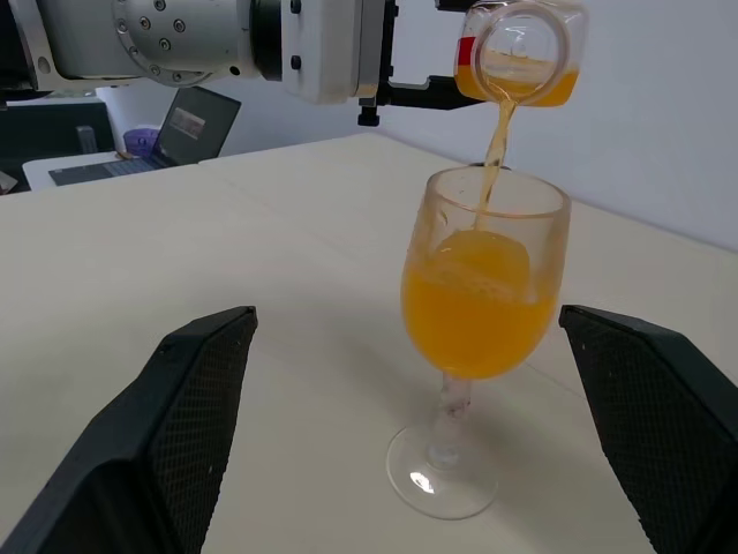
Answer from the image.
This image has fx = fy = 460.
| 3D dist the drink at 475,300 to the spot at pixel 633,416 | 10cm |
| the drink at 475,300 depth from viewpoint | 18cm |
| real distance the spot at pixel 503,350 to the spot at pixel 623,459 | 11cm |
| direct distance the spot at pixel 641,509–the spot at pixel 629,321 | 3cm |
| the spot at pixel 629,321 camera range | 8cm |
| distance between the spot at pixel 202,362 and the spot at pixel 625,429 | 7cm |
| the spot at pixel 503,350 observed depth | 19cm |
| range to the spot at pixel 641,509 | 7cm |
